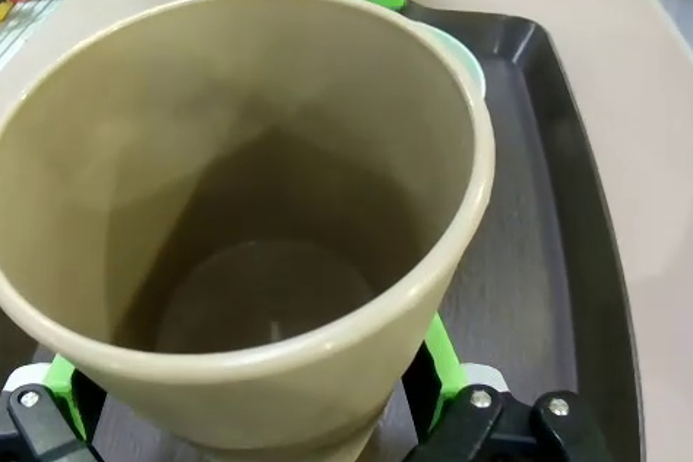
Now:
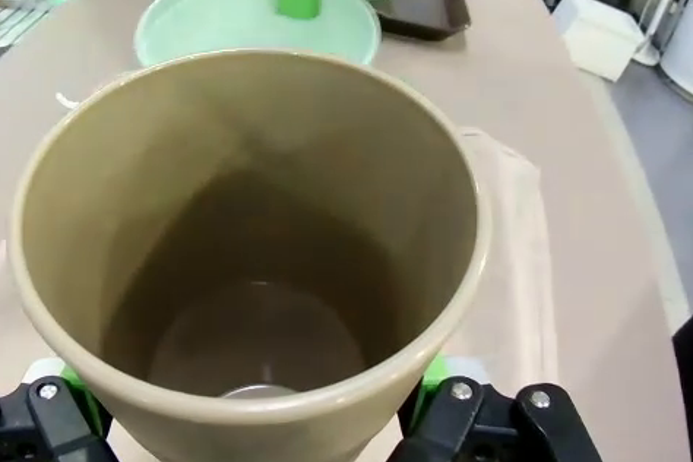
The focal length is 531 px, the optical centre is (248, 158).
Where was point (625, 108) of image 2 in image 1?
[677, 17]
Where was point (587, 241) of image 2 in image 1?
[654, 109]
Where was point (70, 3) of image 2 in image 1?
out of view
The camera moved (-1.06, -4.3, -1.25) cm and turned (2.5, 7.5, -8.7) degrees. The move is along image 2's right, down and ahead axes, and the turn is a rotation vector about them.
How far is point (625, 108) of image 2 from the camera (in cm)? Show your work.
In image 1: (677, 17)
Lens distortion: too large to triangulate
Estimated depth ≈ 209.8 cm
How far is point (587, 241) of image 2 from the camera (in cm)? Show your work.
In image 1: (654, 109)
Lens distortion: too large to triangulate
Estimated depth ≈ 33.7 cm
